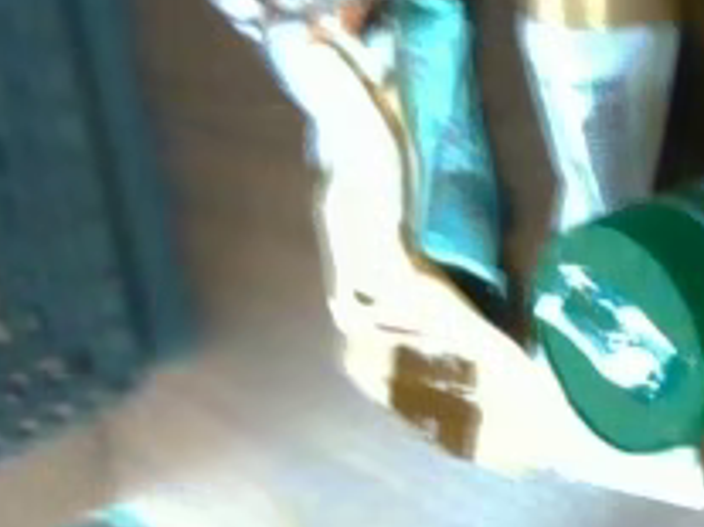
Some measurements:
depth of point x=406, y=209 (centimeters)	42.9
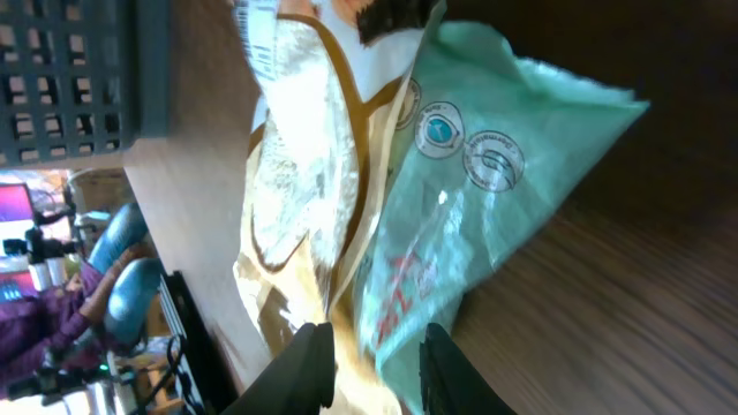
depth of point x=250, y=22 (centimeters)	16.0
